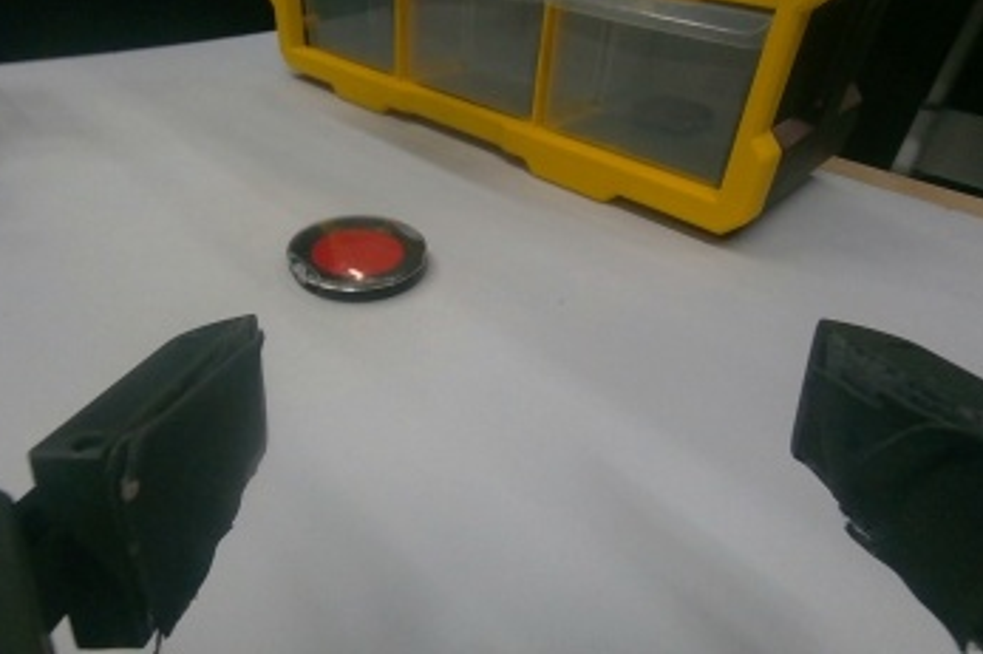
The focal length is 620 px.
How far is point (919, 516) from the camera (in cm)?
6.8
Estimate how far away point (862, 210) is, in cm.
34.7
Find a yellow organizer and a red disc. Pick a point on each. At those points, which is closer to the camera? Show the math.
Yellow organizer: pixel (616, 75), depth ≈ 31.7 cm
Red disc: pixel (355, 253), depth ≈ 27.1 cm
Comparison: 27.1 < 31.7
Closer to the camera: red disc
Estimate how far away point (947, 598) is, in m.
0.066
